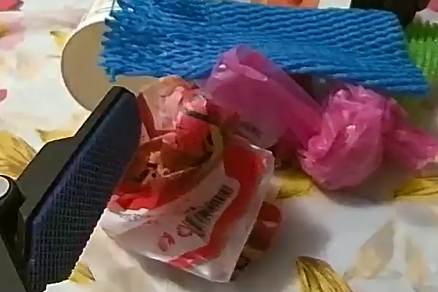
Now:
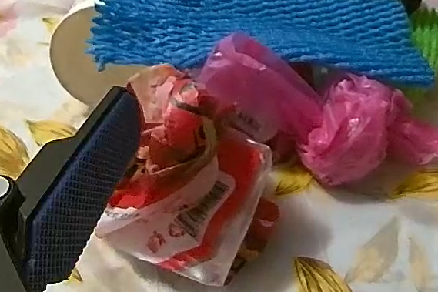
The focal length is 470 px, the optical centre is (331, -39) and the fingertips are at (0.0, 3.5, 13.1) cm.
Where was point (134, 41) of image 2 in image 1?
[143, 54]
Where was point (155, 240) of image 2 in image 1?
[164, 240]
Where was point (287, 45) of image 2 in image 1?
[288, 57]
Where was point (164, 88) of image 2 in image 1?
[173, 98]
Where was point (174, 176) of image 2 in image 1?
[183, 180]
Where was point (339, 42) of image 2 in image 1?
[337, 54]
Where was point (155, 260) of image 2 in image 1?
[165, 259]
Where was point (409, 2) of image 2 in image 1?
[403, 15]
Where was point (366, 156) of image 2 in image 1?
[364, 161]
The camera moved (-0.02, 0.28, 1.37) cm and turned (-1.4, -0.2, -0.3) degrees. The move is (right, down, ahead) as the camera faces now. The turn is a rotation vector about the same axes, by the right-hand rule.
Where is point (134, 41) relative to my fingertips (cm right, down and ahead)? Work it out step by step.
Match in image 1: (143, 54)
Lens distortion: too large to triangulate
Depth by eye ≈ 20.7 cm
Right of the camera ≈ -9.4 cm
Down from the camera ≈ 3.8 cm
From the fingertips = (right, down, depth) - fingertips = (-9.4, 3.8, 20.7) - (0.0, 3.5, 13.1) = (-9.4, 0.3, 7.6) cm
Between the fingers? no
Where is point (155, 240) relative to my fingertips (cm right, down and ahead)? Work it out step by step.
Match in image 1: (164, 240)
Lens distortion: significant, but it mostly cancels in the depth
Without the rotation = (164, 240) rotated by (1.4, 0.2, 0.3) degrees = (167, 224)
Parallax in y = 224 - 240 = -16 px
Pixels from centre = 224 - (-39) = 263 px
Depth = (focal length * move down - pixels from centre * move ahead) / parallax = (470 * 0.28 - 263 * 1.37) / (-16) = (131.6 - 360.31) / (-16) = -228.71 / (-16) = 14.3 cm
Right of the camera ≈ -6.5 cm
Down from the camera ≈ 10.4 cm
From the fingertips = (right, down, depth) - fingertips = (-6.5, 10.4, 14.3) - (0.0, 3.5, 13.1) = (-6.5, 6.9, 1.2) cm
Between the fingers? no
